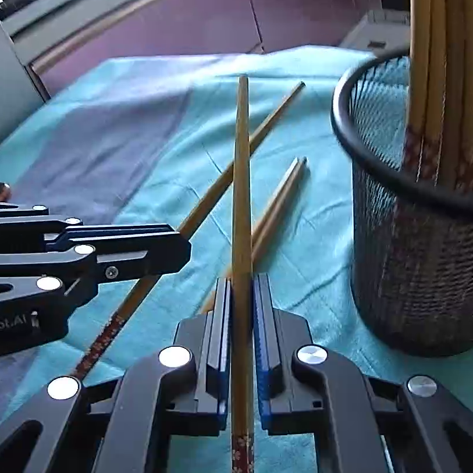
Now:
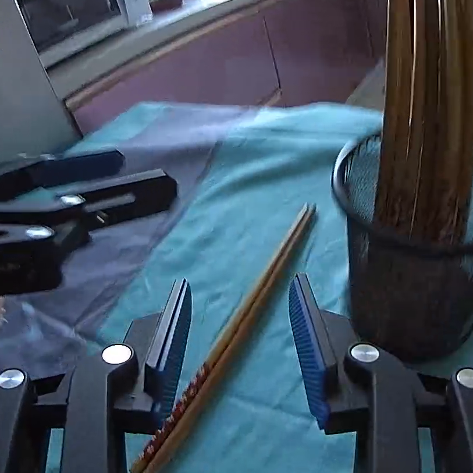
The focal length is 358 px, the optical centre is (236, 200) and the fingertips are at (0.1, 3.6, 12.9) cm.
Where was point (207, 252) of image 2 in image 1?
[177, 219]
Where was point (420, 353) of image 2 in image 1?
[443, 341]
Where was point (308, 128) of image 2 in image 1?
[293, 70]
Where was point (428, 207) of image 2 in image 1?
[458, 157]
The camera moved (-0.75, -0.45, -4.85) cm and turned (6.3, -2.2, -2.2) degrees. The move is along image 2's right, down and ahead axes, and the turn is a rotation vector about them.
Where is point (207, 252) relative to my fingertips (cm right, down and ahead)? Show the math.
Same point in image 1: (177, 219)
Lens distortion: small
Without the rotation = (177, 219) rotated by (-6.3, 2.2, 2.2) degrees = (189, 257)
Disparity in x = 189 - 207 = -18 px
Pixels from centre = 189 - 236 = -47 px
Depth = (focal length * move right - pixels from centre * move ahead) / disparity = (358 * (-0.75) - (-47) * (-4.85)) / (-18) = (-268.5 - 227.95) / (-18) = -496.45 / (-18) = 27.6 cm
Right of the camera = (x - centre x) * depth / focal length = (207 - 236) * 27.6 / 358 = -2.2 cm
Down from the camera = (y - centre y) * depth / focal length = (252 - 200) * 27.6 / 358 = 4.0 cm
From the fingertips = (right, down, depth) - fingertips = (-2.2, 4.0, 27.6) - (0.1, 3.6, 12.9) = (-2.3, 0.4, 14.7) cm
If I closed now, would that point be between the fingertips? no
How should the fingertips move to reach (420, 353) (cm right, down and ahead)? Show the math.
Same point in image 1: (443, 341)
Lens distortion: large, but it mostly cancels out here
Without the rotation = (443, 341) rotated by (-6.3, 2.2, 2.2) degrees = (467, 402)
Disparity in y = 402 - 353 = 49 px
Pixels from centre = 402 - 200 = 202 px
Depth = (focal length * move down - pixels from centre * move ahead) / disparity = (358 * (-0.45) - 202 * (-4.85)) / 49 = (-161.1 - (-979.7)) / 49 = 818.6 / 49 = 16.7 cm
Right of the camera ≈ 10.2 cm
Down from the camera ≈ 8.5 cm
From the fingertips = (right, down, depth) - fingertips = (10.2, 8.5, 16.7) - (0.1, 3.6, 12.9) = (10.1, 4.9, 3.8) cm
If I closed now, would that point be between the fingertips? no
